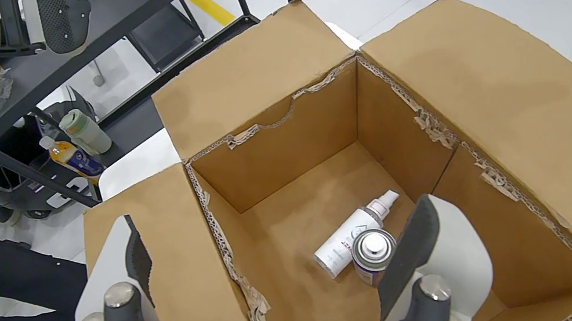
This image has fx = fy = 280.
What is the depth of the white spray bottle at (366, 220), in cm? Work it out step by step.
True span ≈ 13.4 cm
Opposite edges: (322, 267), (394, 191)
Apparent span = √((394 − 322)² + (267 − 191)²) = 105 px
Depth = focal length × true span ÷ apparent span = 280 × 13.4 ÷ 105 = 35.7 cm
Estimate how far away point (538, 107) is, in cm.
21.9
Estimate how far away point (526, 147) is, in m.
0.210
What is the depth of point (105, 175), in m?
0.556
